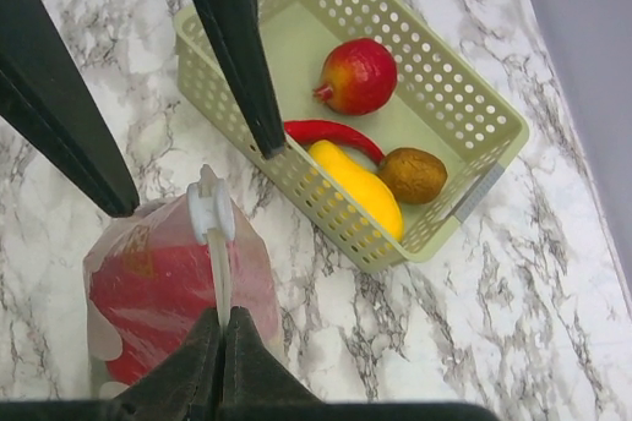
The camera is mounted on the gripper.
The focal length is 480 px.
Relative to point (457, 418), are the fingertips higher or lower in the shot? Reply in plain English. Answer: The fingertips are higher in the shot.
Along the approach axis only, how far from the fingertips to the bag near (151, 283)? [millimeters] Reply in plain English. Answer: Something like 28 mm.
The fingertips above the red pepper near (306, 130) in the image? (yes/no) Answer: No.
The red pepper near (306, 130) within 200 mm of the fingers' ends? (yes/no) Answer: No.
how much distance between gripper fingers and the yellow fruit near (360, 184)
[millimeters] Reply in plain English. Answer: Around 307 mm to the yellow fruit near (360, 184).
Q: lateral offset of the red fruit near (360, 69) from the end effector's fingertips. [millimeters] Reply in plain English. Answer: Just about 115 mm to the right.
